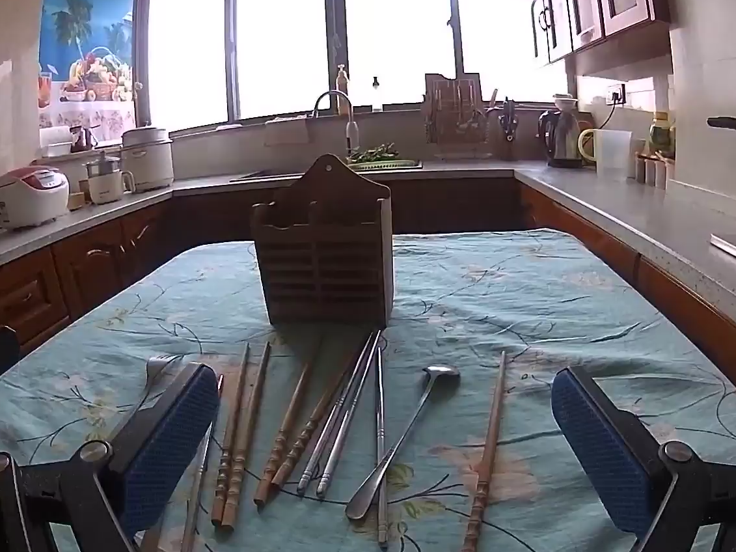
Is the wooden utensil holder at (x=325, y=234) narrow enough to fit between the fingers when they open to 210 millimetres?
(1) Yes (2) No
=> 1
The spoon at (x=361, y=501) stays where it is. Does the wooden chopstick at (x=480, y=498) need to be moved left or right to reach it?
(1) right (2) left
=> 2
Compared with the wooden utensil holder at (x=325, y=234), is the spoon at (x=361, y=501) closer to the camera or farther from it?
(1) farther (2) closer
=> 2
So to get the wooden utensil holder at (x=325, y=234) to the wooden chopstick at (x=480, y=498), are we moving it closer to the camera or farther from the camera?
(1) closer (2) farther
=> 1
Measured against the wooden utensil holder at (x=325, y=234), does the wooden chopstick at (x=480, y=498) sit left or right in the frame?
(1) left (2) right
=> 2
To drag the wooden chopstick at (x=480, y=498) across to the wooden utensil holder at (x=325, y=234), does it go up or down in the image?
(1) up (2) down
=> 1
